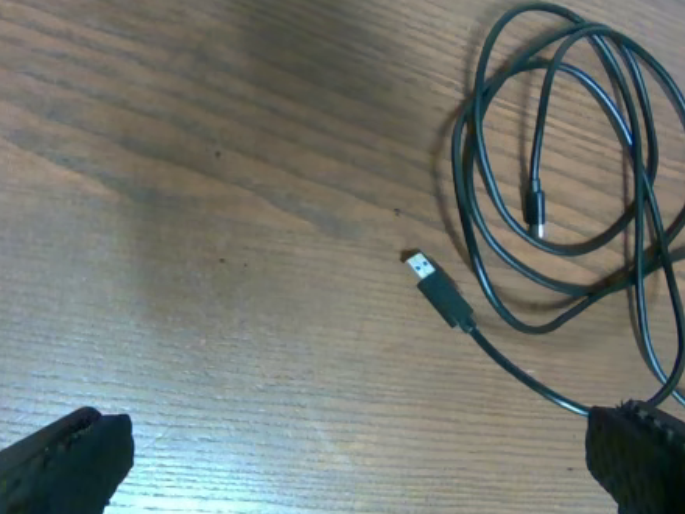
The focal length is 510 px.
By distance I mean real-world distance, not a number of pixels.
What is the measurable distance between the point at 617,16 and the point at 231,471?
340mm

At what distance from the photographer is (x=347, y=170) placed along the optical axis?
24.6cm

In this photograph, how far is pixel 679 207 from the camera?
31.4cm

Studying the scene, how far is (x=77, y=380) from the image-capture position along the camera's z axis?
0.206 meters

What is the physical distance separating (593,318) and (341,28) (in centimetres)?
21.2

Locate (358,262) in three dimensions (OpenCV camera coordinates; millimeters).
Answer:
(8, 3, 245)

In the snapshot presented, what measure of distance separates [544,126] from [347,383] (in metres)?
0.177

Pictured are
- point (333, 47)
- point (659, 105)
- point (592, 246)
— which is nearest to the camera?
point (333, 47)

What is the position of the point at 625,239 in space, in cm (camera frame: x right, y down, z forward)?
(17.1, -1.1, 29.8)

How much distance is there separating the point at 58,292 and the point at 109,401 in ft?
0.160

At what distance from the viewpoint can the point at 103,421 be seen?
0.093 meters

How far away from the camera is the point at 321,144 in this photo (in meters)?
0.243

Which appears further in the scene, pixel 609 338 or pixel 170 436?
pixel 609 338

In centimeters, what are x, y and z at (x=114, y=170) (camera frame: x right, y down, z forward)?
(-9.6, -3.6, 21.5)

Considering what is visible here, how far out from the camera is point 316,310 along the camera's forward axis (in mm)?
238

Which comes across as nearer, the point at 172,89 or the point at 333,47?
the point at 172,89

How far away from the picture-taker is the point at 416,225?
25.6 cm

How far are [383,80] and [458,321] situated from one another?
12.8 centimetres

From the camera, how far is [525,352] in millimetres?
272

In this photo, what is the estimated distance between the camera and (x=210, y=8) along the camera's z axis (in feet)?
0.757

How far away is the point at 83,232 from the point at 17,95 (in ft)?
0.197

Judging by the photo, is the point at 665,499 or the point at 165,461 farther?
the point at 165,461

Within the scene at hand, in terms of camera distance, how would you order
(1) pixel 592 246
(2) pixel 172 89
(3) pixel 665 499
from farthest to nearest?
(1) pixel 592 246, (2) pixel 172 89, (3) pixel 665 499
